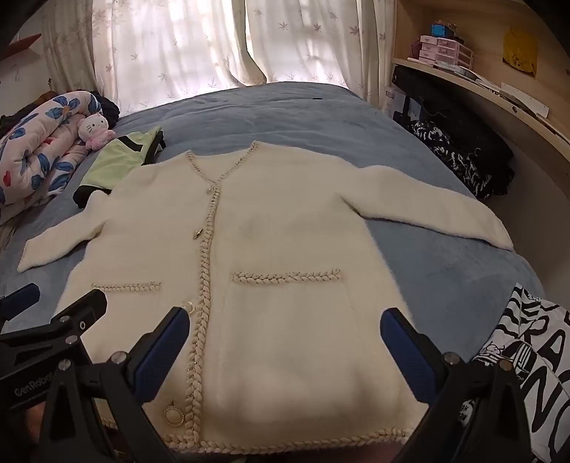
1. Which one's nearer, the surface at (151,147) or the surface at (182,285)?
the surface at (182,285)
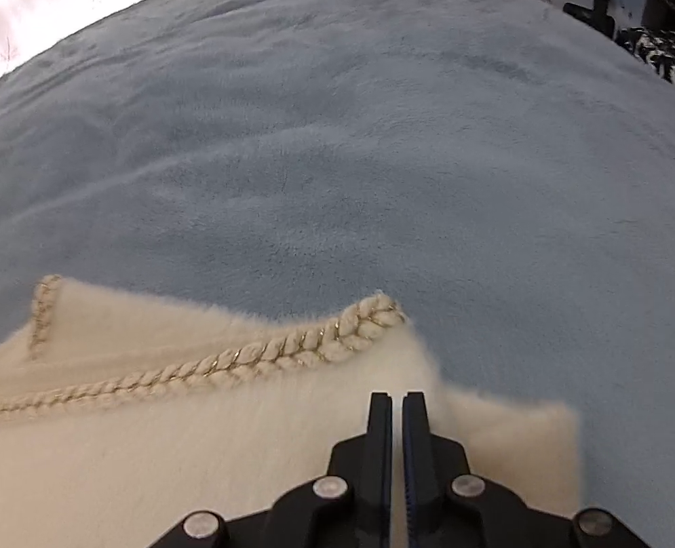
2. Which one's nearer, the surface at (97,447) or the surface at (127,353)?
the surface at (97,447)
